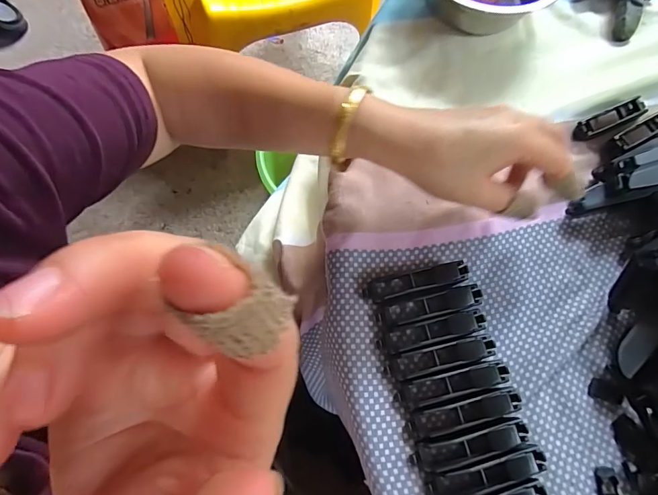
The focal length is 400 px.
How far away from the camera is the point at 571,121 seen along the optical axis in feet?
1.107

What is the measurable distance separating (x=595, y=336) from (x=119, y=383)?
0.308 m

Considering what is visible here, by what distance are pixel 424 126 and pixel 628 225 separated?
0.211 meters

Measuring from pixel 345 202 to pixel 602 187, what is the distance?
7.87 inches

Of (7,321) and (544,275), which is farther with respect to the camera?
(544,275)

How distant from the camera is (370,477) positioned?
0.256 meters

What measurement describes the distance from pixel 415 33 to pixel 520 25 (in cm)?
9.8

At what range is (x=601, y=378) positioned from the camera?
0.910 ft

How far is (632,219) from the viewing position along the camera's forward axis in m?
0.321

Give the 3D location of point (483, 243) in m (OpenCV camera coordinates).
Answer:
(0.120, -0.003, 0.306)

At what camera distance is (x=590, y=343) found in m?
0.285

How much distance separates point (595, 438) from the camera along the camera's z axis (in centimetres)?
26.8

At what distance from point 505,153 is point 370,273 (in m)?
0.122

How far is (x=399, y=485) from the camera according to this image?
0.828 feet

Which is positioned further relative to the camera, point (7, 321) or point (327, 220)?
point (327, 220)

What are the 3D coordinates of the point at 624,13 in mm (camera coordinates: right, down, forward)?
(277, -219, 371)

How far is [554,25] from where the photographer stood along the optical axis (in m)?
0.382

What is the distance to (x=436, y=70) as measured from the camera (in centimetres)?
35.5

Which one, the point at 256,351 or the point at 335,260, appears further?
the point at 335,260

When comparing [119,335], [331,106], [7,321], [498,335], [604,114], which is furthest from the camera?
[604,114]

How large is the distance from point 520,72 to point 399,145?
200mm

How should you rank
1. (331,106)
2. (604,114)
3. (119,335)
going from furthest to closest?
1. (604,114)
2. (331,106)
3. (119,335)

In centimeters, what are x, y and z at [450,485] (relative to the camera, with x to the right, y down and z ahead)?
(7.8, 15.3, 25.5)
